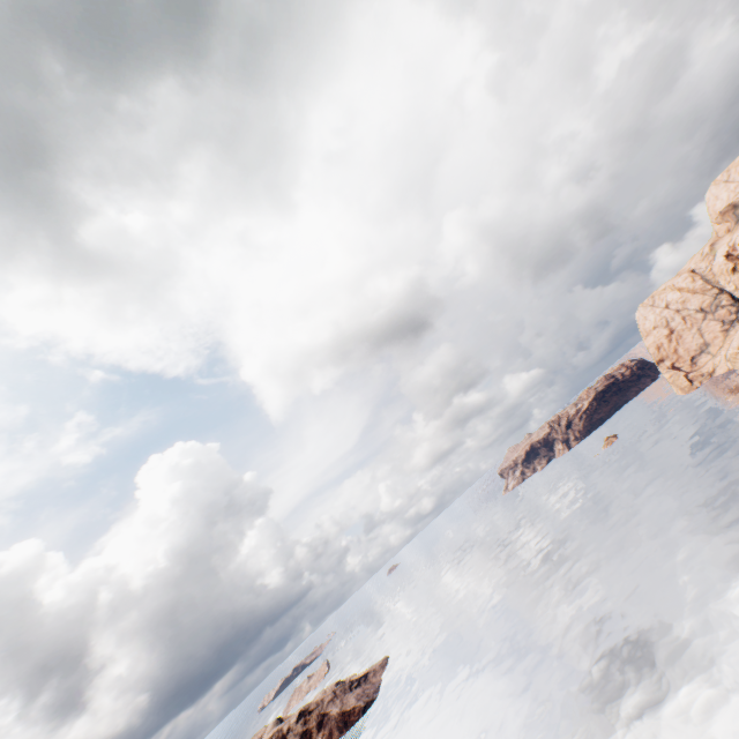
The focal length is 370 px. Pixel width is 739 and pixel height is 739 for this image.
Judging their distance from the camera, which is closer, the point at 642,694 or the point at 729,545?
the point at 642,694

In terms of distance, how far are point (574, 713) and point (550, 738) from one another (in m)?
3.91

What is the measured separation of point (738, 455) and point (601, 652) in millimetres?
41182

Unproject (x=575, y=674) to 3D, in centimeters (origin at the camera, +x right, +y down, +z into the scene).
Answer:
(2637, 3908, 4728)

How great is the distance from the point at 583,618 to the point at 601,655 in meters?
9.94

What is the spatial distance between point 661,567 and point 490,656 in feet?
114

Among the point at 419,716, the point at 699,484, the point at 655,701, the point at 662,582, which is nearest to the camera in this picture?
the point at 655,701

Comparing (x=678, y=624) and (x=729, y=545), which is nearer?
(x=678, y=624)

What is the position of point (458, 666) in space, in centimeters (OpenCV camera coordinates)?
(1786, 5935, 7375)

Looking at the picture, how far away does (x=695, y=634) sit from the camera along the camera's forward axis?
128ft

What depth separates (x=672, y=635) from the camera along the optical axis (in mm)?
41031

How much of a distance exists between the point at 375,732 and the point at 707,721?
233ft

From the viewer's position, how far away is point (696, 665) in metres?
35.9

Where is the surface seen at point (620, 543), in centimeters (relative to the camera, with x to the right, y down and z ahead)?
(4524, 3131, 6656)

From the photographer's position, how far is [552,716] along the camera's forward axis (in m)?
44.4

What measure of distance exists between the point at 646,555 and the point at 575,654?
62.6 feet

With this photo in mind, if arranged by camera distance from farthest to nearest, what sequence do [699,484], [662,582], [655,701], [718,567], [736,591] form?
[699,484] → [662,582] → [718,567] → [736,591] → [655,701]

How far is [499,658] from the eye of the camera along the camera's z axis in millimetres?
64750

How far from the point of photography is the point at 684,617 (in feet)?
138

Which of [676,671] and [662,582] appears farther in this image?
[662,582]

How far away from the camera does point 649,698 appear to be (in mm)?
36844

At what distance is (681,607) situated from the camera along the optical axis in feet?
142

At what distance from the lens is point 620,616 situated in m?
50.2
